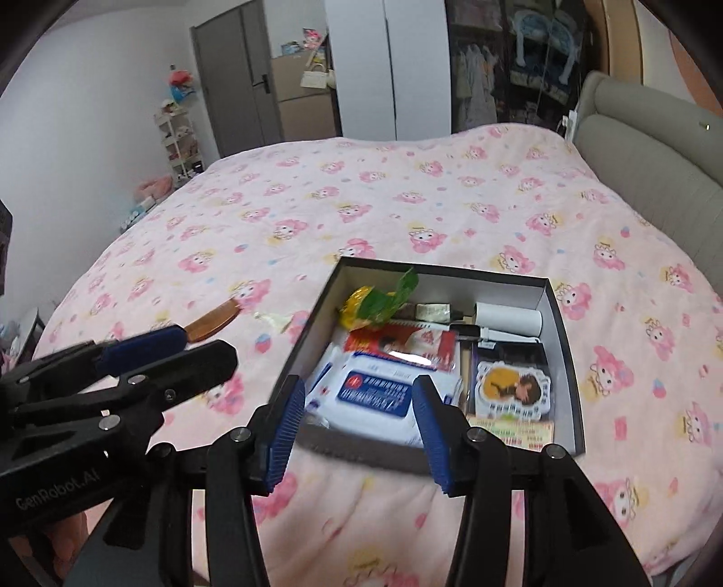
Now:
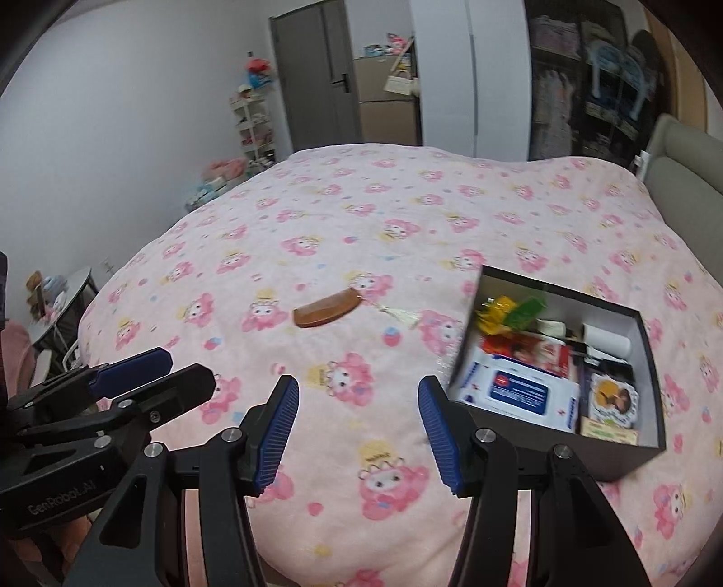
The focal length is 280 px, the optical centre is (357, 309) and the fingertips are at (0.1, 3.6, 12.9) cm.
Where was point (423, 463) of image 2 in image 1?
[291, 469]
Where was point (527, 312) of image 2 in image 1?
[378, 303]
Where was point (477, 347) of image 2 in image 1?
[335, 345]
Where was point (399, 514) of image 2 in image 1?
[272, 519]
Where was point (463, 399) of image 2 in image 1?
[309, 406]
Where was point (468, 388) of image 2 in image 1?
[316, 393]
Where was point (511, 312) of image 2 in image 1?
[362, 305]
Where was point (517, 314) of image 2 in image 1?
[368, 307]
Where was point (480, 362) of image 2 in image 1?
[334, 362]
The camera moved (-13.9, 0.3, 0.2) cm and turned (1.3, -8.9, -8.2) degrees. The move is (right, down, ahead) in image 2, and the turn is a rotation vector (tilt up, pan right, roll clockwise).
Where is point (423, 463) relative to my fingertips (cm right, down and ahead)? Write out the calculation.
In image 1: (291, 469)
Lens distortion: too large to triangulate
Estimated depth ≈ 28.4 cm
Right of the camera ≈ 7.8 cm
Down from the camera ≈ 18.1 cm
From the fingertips = (right, down, depth) - fingertips = (7.8, 18.1, 28.4) - (0.1, 3.6, 12.9) = (7.7, 14.5, 15.5) cm
Between the fingers? no
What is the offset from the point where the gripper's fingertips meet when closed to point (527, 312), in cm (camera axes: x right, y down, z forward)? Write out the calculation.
In image 1: (378, 303)
Lens distortion: too large to triangulate
Estimated depth ≈ 29.5 cm
Right of the camera ≈ 20.8 cm
Down from the camera ≈ 0.4 cm
From the fingertips = (right, down, depth) - fingertips = (20.8, 0.4, 29.5) - (0.1, 3.6, 12.9) = (20.7, -3.2, 16.6) cm
Between the fingers? no
